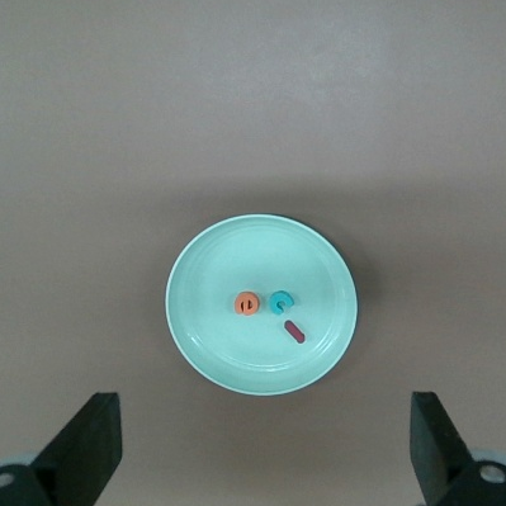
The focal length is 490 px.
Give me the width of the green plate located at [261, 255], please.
19.6 cm
